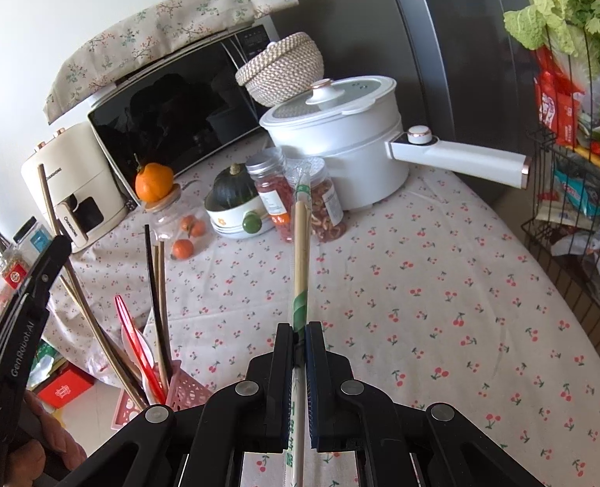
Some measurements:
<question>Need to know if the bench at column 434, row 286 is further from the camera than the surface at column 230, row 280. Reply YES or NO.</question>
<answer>NO</answer>
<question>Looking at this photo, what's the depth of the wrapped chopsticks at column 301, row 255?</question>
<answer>Roughly 11.5 cm.</answer>
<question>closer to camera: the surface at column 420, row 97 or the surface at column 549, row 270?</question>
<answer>The surface at column 549, row 270 is the nearer one.</answer>
